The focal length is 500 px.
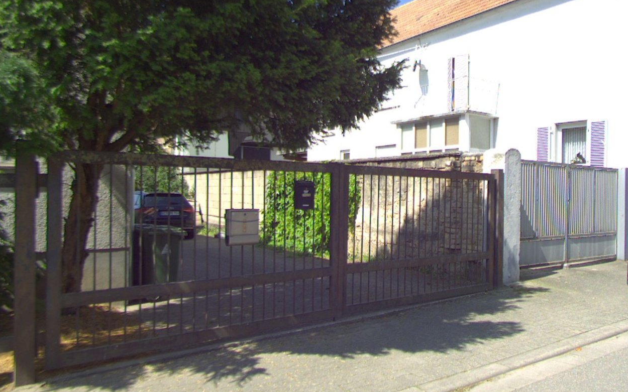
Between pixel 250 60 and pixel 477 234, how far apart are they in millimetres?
5070

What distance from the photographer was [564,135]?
12886 mm

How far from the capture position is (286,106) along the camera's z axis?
4.59 m

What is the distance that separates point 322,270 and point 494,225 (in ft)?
10.5

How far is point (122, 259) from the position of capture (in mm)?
6394

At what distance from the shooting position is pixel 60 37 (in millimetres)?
3468

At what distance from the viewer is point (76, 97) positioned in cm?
465

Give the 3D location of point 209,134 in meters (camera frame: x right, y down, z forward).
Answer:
(-1.16, -0.68, 5.81)

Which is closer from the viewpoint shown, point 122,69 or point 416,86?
point 122,69

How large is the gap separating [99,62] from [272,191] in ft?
31.0

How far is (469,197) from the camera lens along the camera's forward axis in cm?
691

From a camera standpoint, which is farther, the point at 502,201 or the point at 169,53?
the point at 502,201

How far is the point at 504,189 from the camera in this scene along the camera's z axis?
7151mm

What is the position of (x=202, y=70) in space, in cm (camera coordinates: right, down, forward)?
(-81, -89, 377)

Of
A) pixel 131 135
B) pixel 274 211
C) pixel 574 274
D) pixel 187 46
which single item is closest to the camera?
pixel 187 46

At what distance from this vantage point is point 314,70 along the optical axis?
4.41 meters

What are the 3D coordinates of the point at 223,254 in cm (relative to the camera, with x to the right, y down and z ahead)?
(-193, 123, 1117)

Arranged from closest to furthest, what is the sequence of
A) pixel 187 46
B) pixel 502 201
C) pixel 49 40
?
pixel 49 40
pixel 187 46
pixel 502 201

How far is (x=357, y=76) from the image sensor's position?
17.1ft

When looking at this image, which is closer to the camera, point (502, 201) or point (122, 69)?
point (122, 69)

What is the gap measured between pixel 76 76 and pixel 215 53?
3.28 feet

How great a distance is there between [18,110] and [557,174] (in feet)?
26.6

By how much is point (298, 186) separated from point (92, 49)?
91.2 inches
